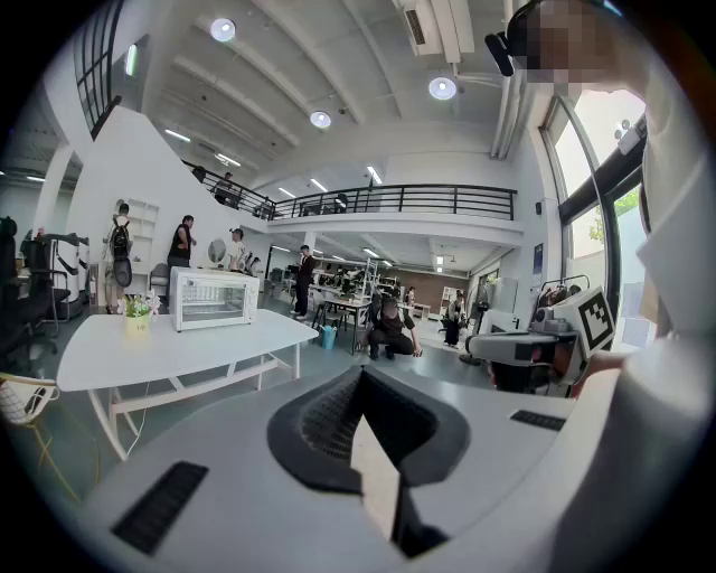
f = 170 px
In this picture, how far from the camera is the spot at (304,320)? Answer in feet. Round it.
The depth is 12 feet.

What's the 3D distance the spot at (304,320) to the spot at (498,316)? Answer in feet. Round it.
~13 feet

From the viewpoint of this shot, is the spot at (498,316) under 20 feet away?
Yes

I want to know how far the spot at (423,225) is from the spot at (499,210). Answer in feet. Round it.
6 feet or so.

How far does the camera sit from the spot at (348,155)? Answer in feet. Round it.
The depth is 15 feet.

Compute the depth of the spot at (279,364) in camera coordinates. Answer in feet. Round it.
The depth is 3 feet.

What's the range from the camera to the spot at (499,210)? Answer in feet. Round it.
10 feet from the camera.

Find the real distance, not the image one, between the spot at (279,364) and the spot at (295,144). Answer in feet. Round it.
~25 feet

